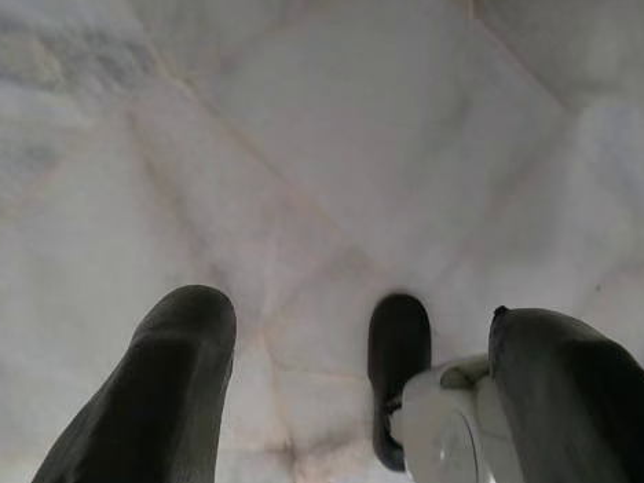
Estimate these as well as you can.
The surface at (x=224, y=182) appears at a camera distance of 25.6 inches.
Between the surface at (x=306, y=176) and the surface at (x=244, y=35), the distance is 7.1 inches.
From the lens, the surface at (x=306, y=176) is about 25.6 inches away.
The surface at (x=205, y=262) appears at a camera distance of 25.4 inches.
As far as I can tell, the surface at (x=244, y=35) is 26.0 inches from the camera.
